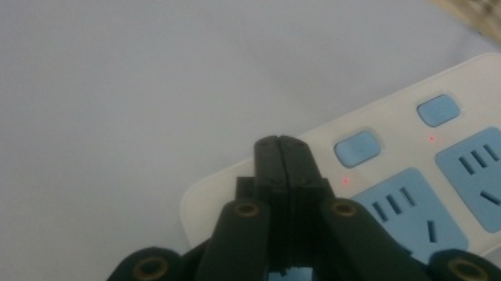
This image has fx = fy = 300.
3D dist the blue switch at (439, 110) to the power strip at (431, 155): 2 centimetres
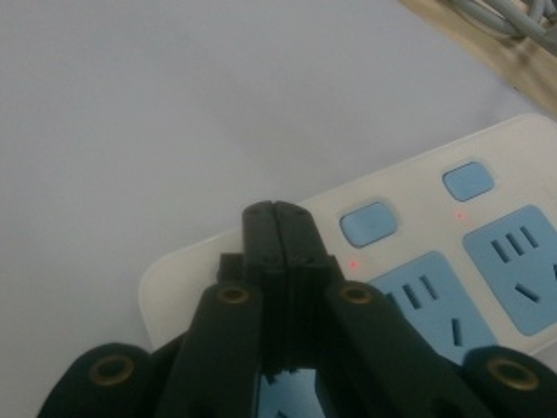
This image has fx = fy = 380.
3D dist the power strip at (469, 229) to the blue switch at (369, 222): 3 centimetres
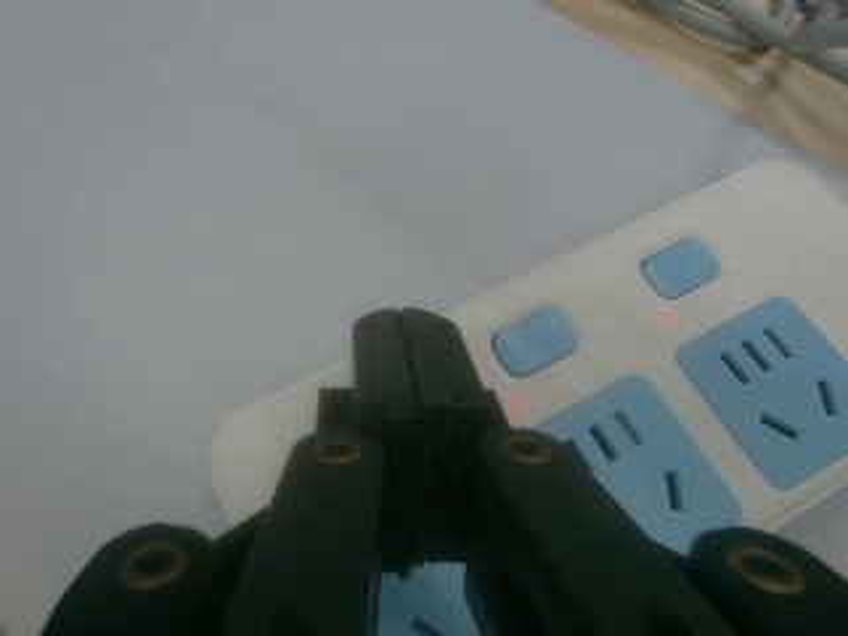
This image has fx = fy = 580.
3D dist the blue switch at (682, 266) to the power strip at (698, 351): 2 centimetres
